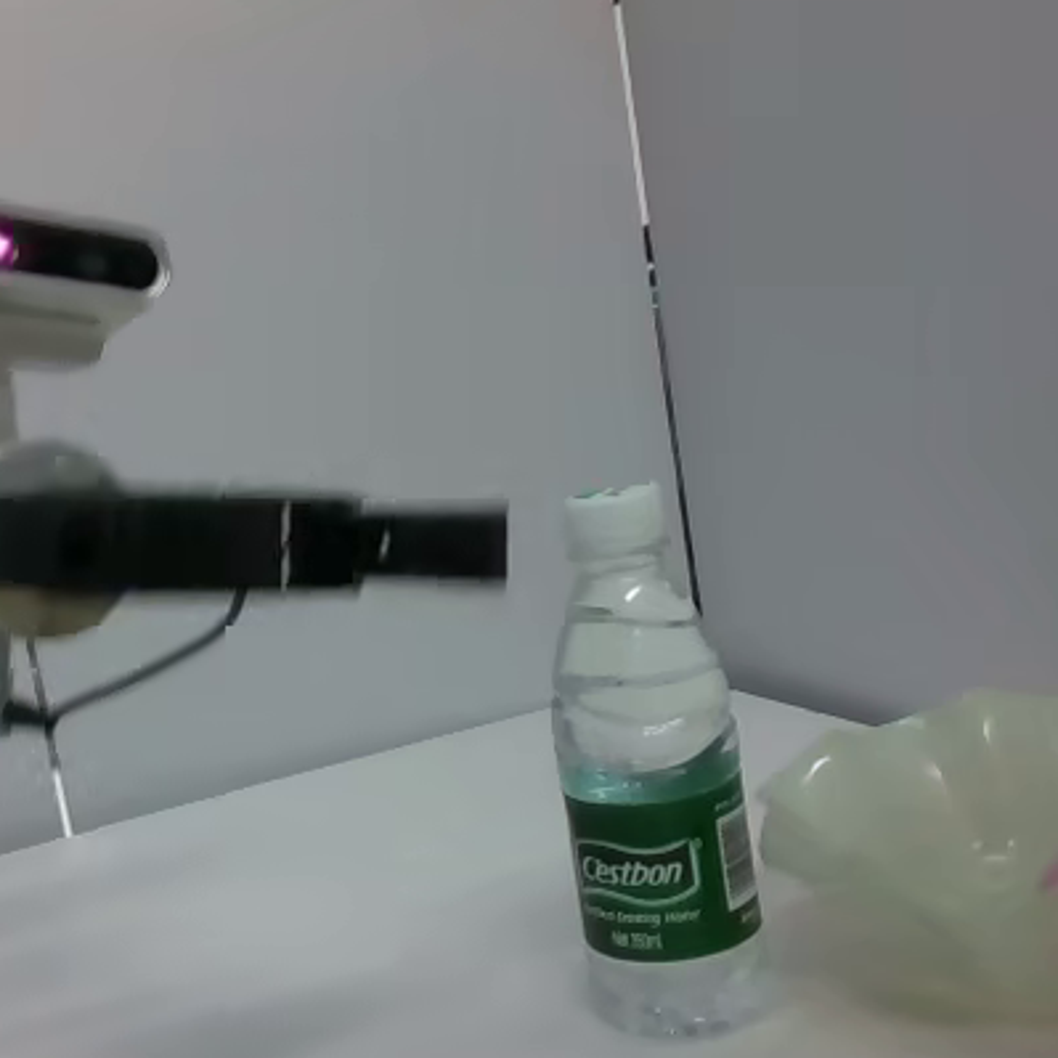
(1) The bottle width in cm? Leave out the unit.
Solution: 5.7
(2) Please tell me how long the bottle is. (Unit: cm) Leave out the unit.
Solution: 17.8
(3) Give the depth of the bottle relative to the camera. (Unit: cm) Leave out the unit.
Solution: 50.8
